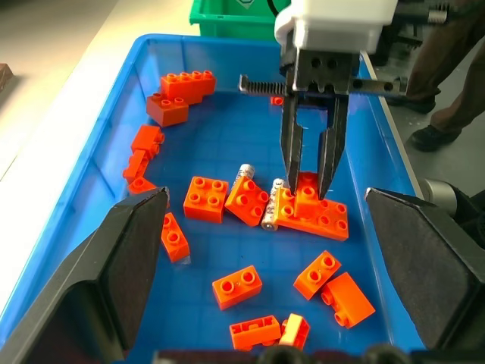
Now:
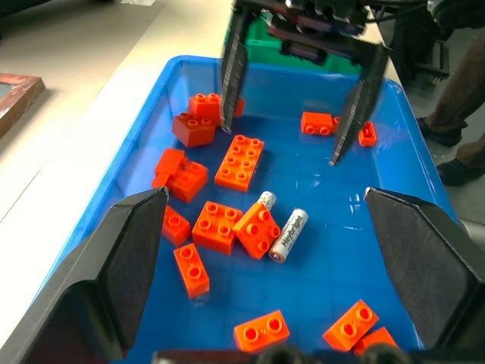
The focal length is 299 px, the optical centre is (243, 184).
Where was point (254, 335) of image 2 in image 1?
[230, 287]
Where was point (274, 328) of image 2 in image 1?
[248, 280]
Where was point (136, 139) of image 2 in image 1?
[108, 118]
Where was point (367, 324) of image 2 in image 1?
[330, 270]
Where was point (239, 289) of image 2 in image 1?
[217, 250]
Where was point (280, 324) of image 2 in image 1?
[253, 277]
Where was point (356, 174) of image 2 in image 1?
hidden
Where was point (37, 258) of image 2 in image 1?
[24, 238]
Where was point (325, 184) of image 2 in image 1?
hidden
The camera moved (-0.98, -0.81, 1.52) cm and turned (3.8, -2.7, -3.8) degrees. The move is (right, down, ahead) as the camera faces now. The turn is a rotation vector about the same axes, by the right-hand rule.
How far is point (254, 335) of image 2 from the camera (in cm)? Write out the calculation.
In image 1: (230, 287)
Lens distortion: small
Without the rotation = (230, 287) rotated by (-3.8, 2.7, 3.8) degrees = (236, 309)
Parallax in y = 309 - 335 = -26 px
Pixels from centre = 309 - 184 = 125 px
Depth = (focal length * move down - pixels from centre * move ahead) / parallax = (299 * (-0.81) - 125 * 1.52) / (-26) = (-242.19 - 190) / (-26) = -432.19 / (-26) = 16.6 cm
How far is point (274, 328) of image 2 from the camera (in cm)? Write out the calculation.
In image 1: (248, 280)
Lens distortion: small
Without the rotation = (248, 280) rotated by (-3.8, 2.7, 3.8) degrees = (255, 303)
Parallax in y = 303 - 328 = -25 px
Pixels from centre = 303 - 184 = 119 px
Depth = (focal length * move down - pixels from centre * move ahead) / parallax = (299 * (-0.81) - 119 * 1.52) / (-25) = (-242.19 - 180.88) / (-25) = -423.07 / (-25) = 16.9 cm
